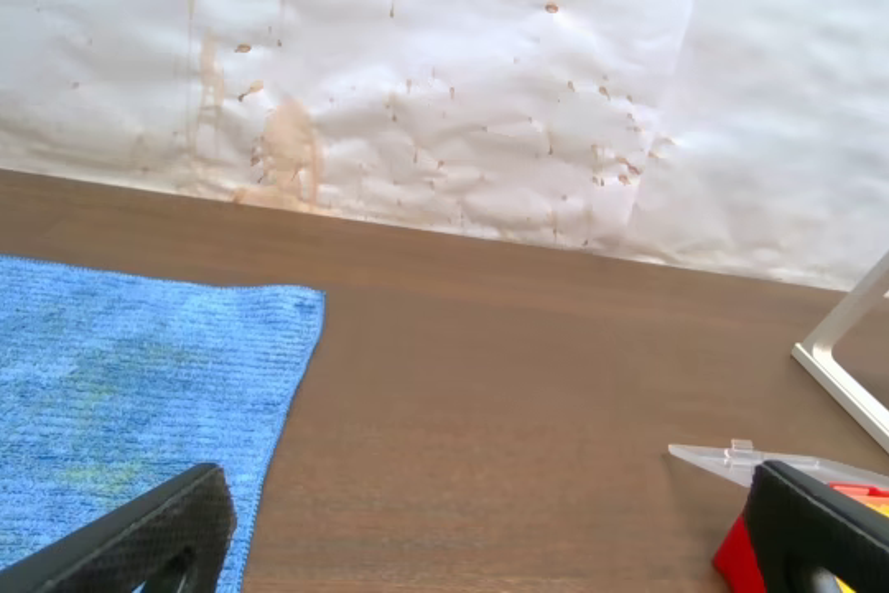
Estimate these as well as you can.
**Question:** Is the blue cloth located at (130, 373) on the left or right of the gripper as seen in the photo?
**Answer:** left

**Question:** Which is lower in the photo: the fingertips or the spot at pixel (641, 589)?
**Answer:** the spot at pixel (641, 589)

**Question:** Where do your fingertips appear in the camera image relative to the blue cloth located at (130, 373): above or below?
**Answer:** below

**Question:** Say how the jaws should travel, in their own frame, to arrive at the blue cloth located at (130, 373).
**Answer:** 9.1 inches left, then 4.6 inches down, then 7.6 inches forward

